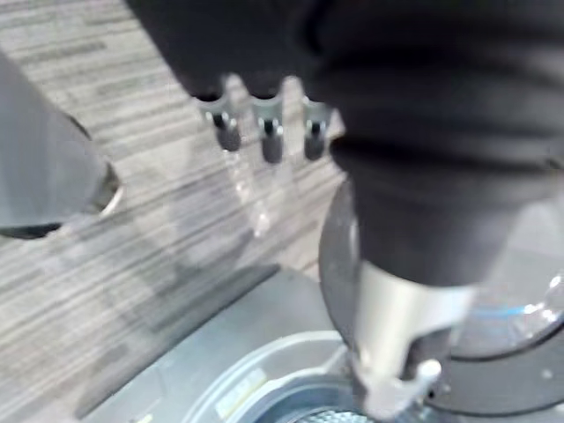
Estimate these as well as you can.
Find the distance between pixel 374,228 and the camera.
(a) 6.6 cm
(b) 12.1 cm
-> a
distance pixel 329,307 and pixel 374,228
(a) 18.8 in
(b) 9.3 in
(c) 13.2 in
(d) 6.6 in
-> a
